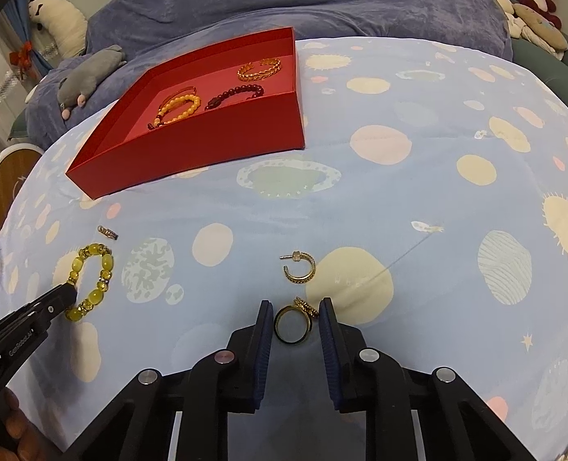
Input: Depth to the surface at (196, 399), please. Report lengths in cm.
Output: 5.5 cm
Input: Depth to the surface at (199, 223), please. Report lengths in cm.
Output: 17.1 cm
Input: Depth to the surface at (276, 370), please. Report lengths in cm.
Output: 11.1 cm
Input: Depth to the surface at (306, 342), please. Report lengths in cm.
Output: 11.6 cm
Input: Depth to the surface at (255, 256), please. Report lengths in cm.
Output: 14.8 cm
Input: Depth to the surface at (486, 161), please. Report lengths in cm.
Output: 15.1 cm
